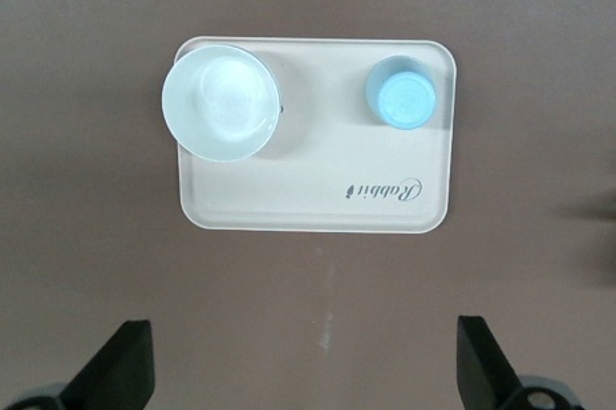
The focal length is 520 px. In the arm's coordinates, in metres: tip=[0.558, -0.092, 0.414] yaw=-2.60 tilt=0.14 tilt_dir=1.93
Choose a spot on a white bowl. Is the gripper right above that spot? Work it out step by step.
White bowl: pixel (221, 102)
Spot straight below the gripper: (339, 104)
Gap right in the image ≈ -0.129 m
Gap up in the image ≈ 0.007 m
Image right, in the arm's axes = (cos(yaw), sin(yaw)) = (cos(-2.60), sin(-2.60)) = (-0.857, -0.516)
Image up, in the arm's axes = (-sin(yaw), cos(yaw)) = (0.516, -0.857)
Move = gap right * image right + gap up * image up = -0.129 * (-0.857, -0.516) + 0.007 * (0.516, -0.857) = (0.114, 0.061) m
Goal = tip + move = (0.558, -0.092) + (0.114, 0.061) = (0.672, -0.031) m
Distance to move = sqrt(0.114^2 + 0.061^2) = 0.129 m
Lined up (within 0.02 m)? 0.129 >= 0.02, so no
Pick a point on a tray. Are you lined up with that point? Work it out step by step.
Tray: pixel (309, 207)
Spot straight below the gripper: (339, 104)
Gap right in the image ≈ -0.037 m
Gap up in the image ≈ -0.120 m
Image right, in the arm's axes = (cos(yaw), sin(yaw)) = (cos(-2.60), sin(-2.60)) = (-0.857, -0.516)
Image up, in the arm's axes = (-sin(yaw), cos(yaw)) = (0.516, -0.857)
Move = gap right * image right + gap up * image up = -0.037 * (-0.857, -0.516) + (-0.120) * (0.516, -0.857) = (-0.030, 0.122) m
Goal = tip + move = (0.558, -0.092) + (-0.030, 0.122) = (0.528, 0.030) m
Distance to move = sqrt((-0.030)^2 + 0.122^2) = 0.126 m
Lined up (within 0.02 m)? 0.126 >= 0.02, so no
